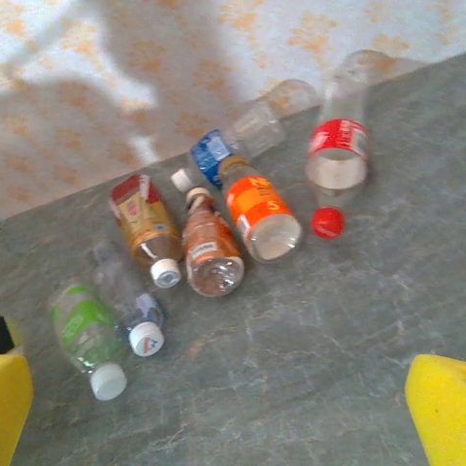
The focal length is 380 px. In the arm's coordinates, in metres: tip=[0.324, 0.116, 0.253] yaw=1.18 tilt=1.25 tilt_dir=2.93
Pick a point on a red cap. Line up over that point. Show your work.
Red cap: pixel (328, 220)
Spot straight below the gripper: below the picture
Gap right in the picture ≈ 0.014 m
Gap up in the picture ≈ 0.210 m
Picture right, in the arm's axes = (cos(yaw), sin(yaw)) = (cos(1.18), sin(1.18)) = (0.381, 0.925)
Picture up, in the arm's axes = (-sin(yaw), cos(yaw)) = (-0.925, 0.381)
Move = gap right * picture right + gap up * picture up = 0.014 * (0.381, 0.925) + 0.210 * (-0.925, 0.381) = (-0.189, 0.093) m
Goal = tip + move = (0.324, 0.116) + (-0.189, 0.093) = (0.135, 0.209) m
Distance to move = sqrt((-0.189)^2 + 0.093^2) = 0.211 m
Already lined up (within 0.02 m)? 0.211 >= 0.02, so no
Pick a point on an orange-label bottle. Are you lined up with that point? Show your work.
Orange-label bottle: pixel (253, 199)
Spot straight below the gripper: below the picture
Gap right in the picture ≈ -0.051 m
Gap up in the picture ≈ 0.256 m
Picture right, in the arm's axes = (cos(yaw), sin(yaw)) = (cos(1.18), sin(1.18)) = (0.381, 0.925)
Picture up, in the arm's axes = (-sin(yaw), cos(yaw)) = (-0.925, 0.381)
Move = gap right * picture right + gap up * picture up = -0.051 * (0.381, 0.925) + 0.256 * (-0.925, 0.381) = (-0.256, 0.050) m
Goal = tip + move = (0.324, 0.116) + (-0.256, 0.050) = (0.068, 0.166) m
Distance to move = sqrt((-0.256)^2 + 0.050^2) = 0.261 m
Lined up (within 0.02 m)? 0.261 >= 0.02, so no
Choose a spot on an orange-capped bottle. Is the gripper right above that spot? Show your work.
Orange-capped bottle: pixel (270, 230)
Spot straight below the gripper: below the picture
Gap right in the picture ≈ -0.043 m
Gap up in the picture ≈ 0.221 m
Picture right, in the arm's axes = (cos(yaw), sin(yaw)) = (cos(1.18), sin(1.18)) = (0.381, 0.925)
Picture up, in the arm's axes = (-sin(yaw), cos(yaw)) = (-0.925, 0.381)
Move = gap right * picture right + gap up * picture up = -0.043 * (0.381, 0.925) + 0.221 * (-0.925, 0.381) = (-0.221, 0.044) m
Goal = tip + move = (0.324, 0.116) + (-0.221, 0.044) = (0.103, 0.160) m
Distance to move = sqrt((-0.221)^2 + 0.044^2) = 0.225 m
Lined up (within 0.02 m)? 0.225 >= 0.02, so no
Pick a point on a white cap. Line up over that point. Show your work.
White cap: pixel (109, 381)
Spot straight below the gripper: below the picture
Gap right in the picture ≈ -0.227 m
Gap up in the picture ≈ 0.108 m
Picture right, in the arm's axes = (cos(yaw), sin(yaw)) = (cos(1.18), sin(1.18)) = (0.381, 0.925)
Picture up, in the arm's axes = (-sin(yaw), cos(yaw)) = (-0.925, 0.381)
Move = gap right * picture right + gap up * picture up = -0.227 * (0.381, 0.925) + 0.108 * (-0.925, 0.381) = (-0.186, -0.169) m
Goal = tip + move = (0.324, 0.116) + (-0.186, -0.169) = (0.138, -0.053) m
Distance to move = sqrt((-0.186)^2 + (-0.169)^2) = 0.251 m
Already lined up (within 0.02 m)? 0.251 >= 0.02, so no
